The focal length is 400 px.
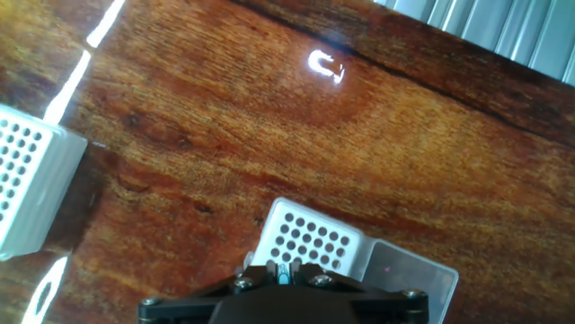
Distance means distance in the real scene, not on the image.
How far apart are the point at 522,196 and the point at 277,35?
0.305 m

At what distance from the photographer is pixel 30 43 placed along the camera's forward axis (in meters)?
0.421

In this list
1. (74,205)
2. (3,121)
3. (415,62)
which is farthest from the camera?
(415,62)

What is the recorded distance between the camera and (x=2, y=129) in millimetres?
353

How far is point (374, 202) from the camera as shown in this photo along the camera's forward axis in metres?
0.414

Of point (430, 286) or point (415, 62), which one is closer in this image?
point (430, 286)

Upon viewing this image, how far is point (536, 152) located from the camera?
42.6 cm

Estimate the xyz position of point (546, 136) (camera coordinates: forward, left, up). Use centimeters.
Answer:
(42.9, -27.0, 2.3)

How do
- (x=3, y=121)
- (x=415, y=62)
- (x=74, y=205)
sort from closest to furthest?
1. (x=3, y=121)
2. (x=74, y=205)
3. (x=415, y=62)

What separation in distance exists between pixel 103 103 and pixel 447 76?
36.0cm

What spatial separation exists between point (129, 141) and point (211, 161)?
0.278 feet

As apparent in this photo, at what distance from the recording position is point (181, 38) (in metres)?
0.427

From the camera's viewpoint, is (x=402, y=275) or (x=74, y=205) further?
(x=74, y=205)

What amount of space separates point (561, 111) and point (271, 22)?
0.322 meters

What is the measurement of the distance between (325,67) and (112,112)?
225mm

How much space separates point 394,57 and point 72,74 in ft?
1.102

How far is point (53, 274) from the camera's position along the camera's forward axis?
39.5cm

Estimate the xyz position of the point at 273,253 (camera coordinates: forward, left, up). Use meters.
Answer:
(0.349, 0.014, -0.082)

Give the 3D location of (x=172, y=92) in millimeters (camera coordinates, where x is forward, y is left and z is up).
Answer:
(420, 122, 68)

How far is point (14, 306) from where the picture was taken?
0.390 metres

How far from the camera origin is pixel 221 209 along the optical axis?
1.340 feet

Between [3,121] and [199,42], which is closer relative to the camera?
[3,121]

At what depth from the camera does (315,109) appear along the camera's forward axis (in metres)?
0.423
